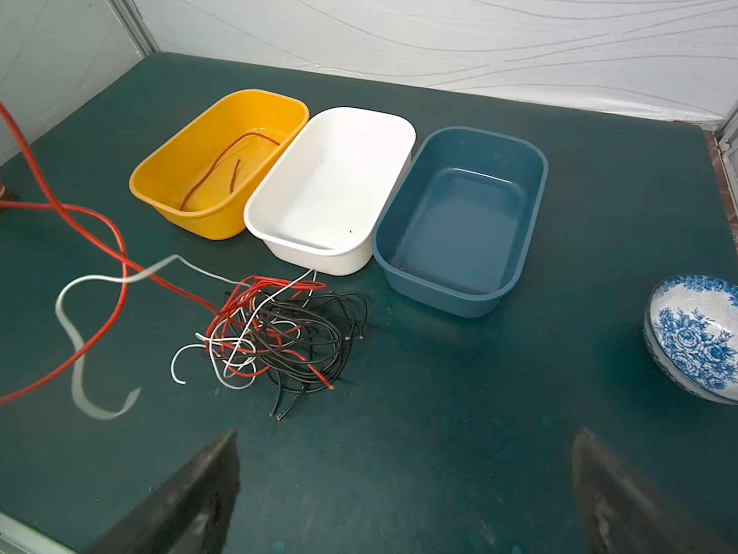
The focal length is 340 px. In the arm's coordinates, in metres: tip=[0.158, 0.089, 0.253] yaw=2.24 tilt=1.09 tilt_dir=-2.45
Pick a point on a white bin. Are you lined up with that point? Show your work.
White bin: pixel (314, 208)
Going straight down, the gripper lands at: (419, 496)
Gap right in the picture ≈ -0.138 m
Gap up in the picture ≈ 0.326 m
Picture right, in the arm's axes = (cos(yaw), sin(yaw)) = (cos(2.24), sin(2.24)) = (-0.620, 0.784)
Picture up, in the arm's axes = (-sin(yaw), cos(yaw)) = (-0.784, -0.620)
Move = gap right × picture right + gap up × picture up = -0.138 × (-0.620, 0.784) + 0.326 × (-0.784, -0.620) = (-0.170, -0.310) m
Target = tip + move = (0.158, 0.089) + (-0.170, -0.310) = (-0.012, -0.221) m
Distance to move = √((-0.170)² + (-0.310)²) = 0.354 m
Lined up (within 0.02 m)? 0.354 ≥ 0.02, so no
